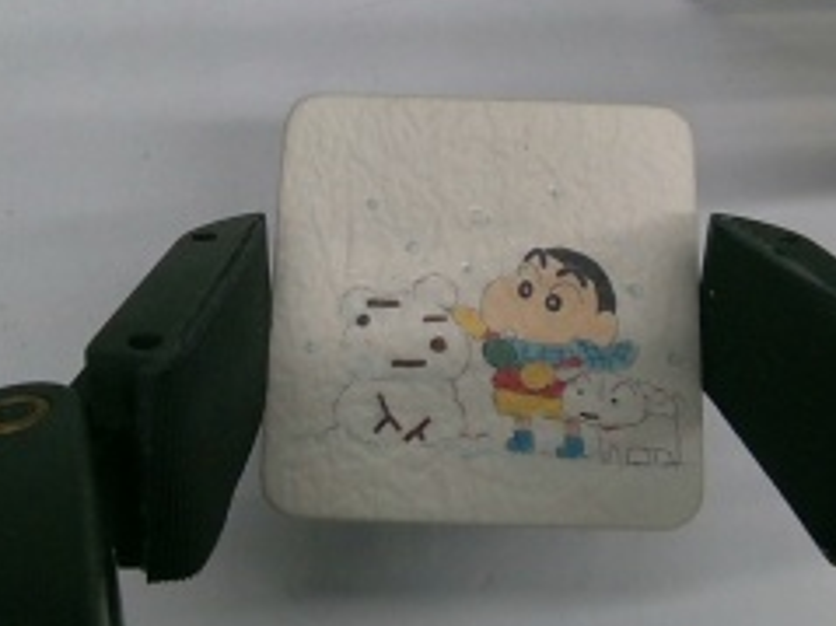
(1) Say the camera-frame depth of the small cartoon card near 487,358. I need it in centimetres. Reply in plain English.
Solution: The small cartoon card near 487,358 sits 9.0 cm from the camera.
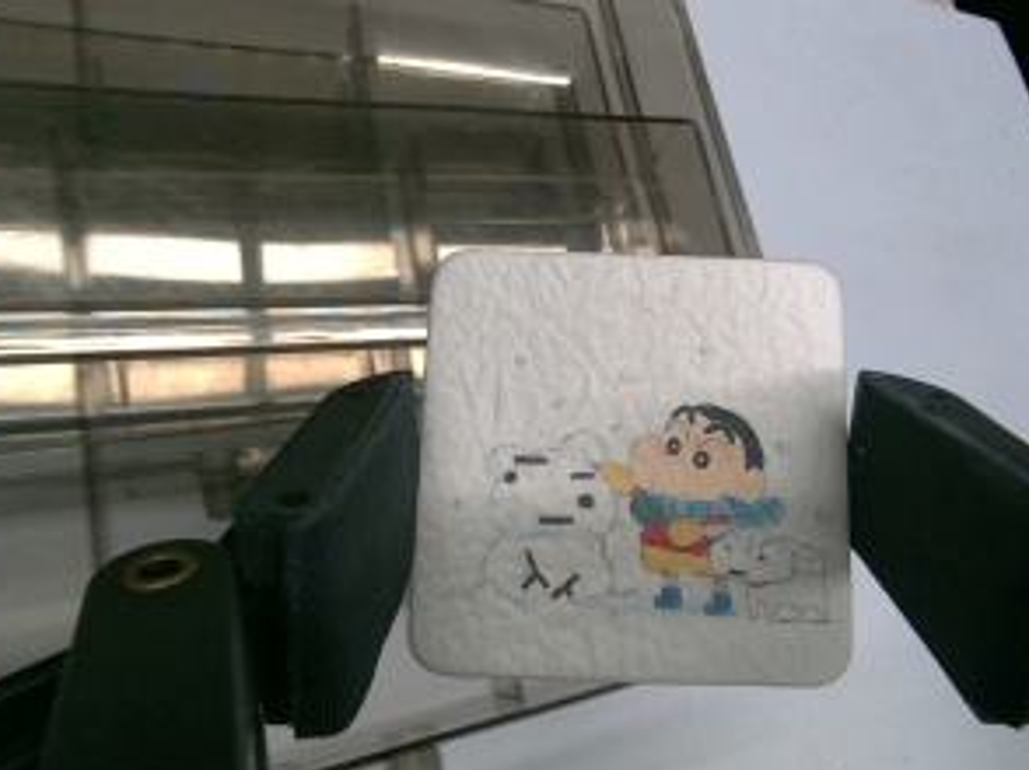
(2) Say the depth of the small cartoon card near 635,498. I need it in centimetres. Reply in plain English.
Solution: The small cartoon card near 635,498 sits 8.8 cm from the camera.
